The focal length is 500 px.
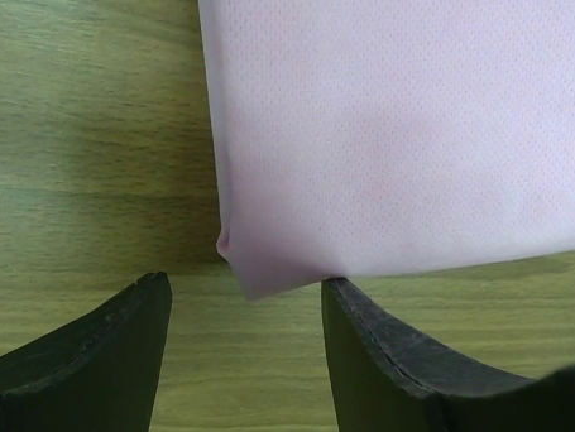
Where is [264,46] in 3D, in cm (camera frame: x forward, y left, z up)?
(12.2, 0.6, 4.2)

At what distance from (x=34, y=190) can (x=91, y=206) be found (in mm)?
16

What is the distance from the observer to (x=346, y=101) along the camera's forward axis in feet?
0.42

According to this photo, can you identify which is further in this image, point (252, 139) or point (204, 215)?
point (204, 215)

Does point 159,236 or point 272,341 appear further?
point 272,341

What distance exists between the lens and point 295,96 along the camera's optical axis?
126 mm

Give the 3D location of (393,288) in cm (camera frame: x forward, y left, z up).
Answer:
(17.6, -3.7, -2.6)

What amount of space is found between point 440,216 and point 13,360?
11.1 centimetres

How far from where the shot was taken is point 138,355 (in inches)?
4.53

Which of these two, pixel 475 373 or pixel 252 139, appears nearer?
pixel 475 373

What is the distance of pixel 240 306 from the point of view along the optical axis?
16.5 centimetres

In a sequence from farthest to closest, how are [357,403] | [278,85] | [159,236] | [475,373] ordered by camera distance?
[159,236] > [278,85] > [357,403] > [475,373]

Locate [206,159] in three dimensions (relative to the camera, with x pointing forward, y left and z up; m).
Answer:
(0.142, 0.023, 0.016)

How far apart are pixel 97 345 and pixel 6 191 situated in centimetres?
6.8

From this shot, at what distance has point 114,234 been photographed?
5.67 inches

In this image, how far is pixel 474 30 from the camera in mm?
130

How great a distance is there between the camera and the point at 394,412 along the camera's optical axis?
0.07 metres

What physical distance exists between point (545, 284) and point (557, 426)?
0.17 m

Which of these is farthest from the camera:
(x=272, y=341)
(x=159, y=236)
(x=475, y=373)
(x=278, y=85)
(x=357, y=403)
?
(x=272, y=341)

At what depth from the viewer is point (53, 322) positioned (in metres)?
0.15

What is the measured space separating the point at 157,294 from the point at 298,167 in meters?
0.05

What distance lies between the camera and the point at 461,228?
0.14m
